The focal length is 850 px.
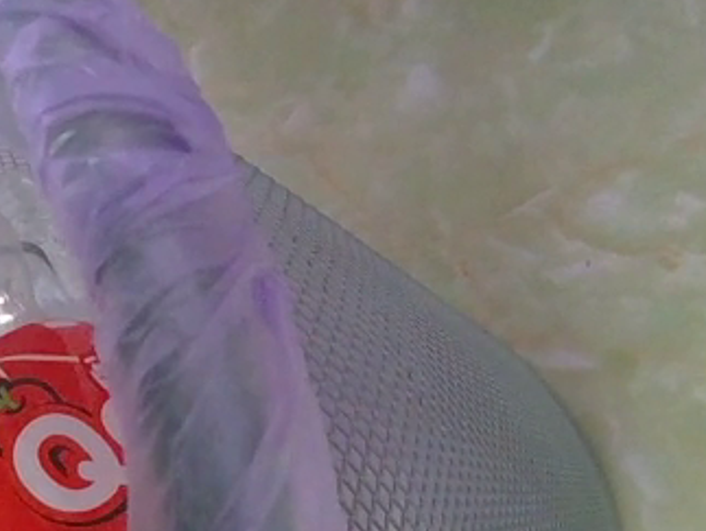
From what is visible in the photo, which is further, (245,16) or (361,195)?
(245,16)

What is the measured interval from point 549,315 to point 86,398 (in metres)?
0.224

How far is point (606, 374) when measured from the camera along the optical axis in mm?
315

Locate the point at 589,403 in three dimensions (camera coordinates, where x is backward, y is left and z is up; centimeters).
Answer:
(-31.5, -8.4, -5.0)

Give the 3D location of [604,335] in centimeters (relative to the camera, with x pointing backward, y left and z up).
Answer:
(-31.8, -8.9, -2.6)

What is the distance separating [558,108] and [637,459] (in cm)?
13.4

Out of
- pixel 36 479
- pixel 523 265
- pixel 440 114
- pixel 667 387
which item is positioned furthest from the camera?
pixel 440 114

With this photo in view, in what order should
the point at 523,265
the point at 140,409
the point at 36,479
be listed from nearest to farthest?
the point at 140,409 → the point at 36,479 → the point at 523,265

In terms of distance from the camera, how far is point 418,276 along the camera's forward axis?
1.162 feet

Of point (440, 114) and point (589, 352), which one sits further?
point (440, 114)

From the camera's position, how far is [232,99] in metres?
0.414

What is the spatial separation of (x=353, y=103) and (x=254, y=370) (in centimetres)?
31.5

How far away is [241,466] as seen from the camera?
75mm

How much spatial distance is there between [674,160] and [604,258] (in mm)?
41

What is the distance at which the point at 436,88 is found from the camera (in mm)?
368

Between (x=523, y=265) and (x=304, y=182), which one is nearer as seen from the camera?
(x=523, y=265)

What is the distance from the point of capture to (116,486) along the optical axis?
130 mm

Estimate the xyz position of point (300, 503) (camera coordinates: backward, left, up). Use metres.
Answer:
(-0.075, 0.005, -0.021)

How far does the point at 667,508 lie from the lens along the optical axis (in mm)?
297

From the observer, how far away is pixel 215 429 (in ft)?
0.249

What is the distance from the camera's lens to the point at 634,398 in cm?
30.9

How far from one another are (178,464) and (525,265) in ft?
0.898

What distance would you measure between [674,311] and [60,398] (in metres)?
0.236
